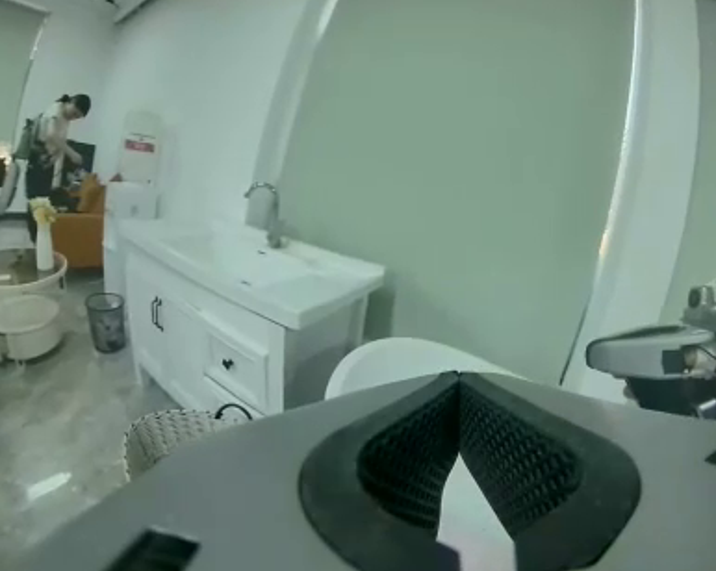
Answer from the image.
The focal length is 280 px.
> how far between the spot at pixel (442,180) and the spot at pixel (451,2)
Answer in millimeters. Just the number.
923
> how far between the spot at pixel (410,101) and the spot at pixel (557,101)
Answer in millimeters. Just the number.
643
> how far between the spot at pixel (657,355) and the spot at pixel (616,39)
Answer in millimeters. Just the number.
1398
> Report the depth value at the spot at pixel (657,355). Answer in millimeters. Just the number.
139
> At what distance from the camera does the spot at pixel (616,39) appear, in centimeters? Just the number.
54.3
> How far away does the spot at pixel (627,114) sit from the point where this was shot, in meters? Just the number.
0.614
